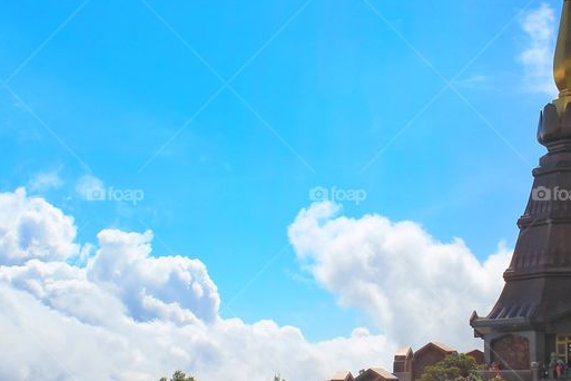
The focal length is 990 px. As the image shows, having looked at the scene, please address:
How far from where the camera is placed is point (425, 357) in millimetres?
49615

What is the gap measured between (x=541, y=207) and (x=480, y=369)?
11.4 metres

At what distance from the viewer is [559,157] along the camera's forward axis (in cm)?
5109

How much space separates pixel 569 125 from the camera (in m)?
51.5

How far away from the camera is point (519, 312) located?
4709 cm

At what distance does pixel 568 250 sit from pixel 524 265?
7.44 ft

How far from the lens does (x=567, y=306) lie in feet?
148

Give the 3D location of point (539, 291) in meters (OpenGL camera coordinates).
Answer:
(12.30, -4.88, -47.36)

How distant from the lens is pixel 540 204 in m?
50.6

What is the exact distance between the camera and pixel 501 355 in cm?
4678

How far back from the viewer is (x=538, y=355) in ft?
149

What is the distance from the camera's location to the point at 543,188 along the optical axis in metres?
51.0

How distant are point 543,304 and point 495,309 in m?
2.80

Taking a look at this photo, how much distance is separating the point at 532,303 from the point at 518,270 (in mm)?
2635

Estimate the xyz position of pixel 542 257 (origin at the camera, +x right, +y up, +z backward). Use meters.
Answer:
(12.76, -3.34, -48.52)

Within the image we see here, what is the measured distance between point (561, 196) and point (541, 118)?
5049 millimetres

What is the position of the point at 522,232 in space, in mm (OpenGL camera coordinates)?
(12284, -2163, -50727)
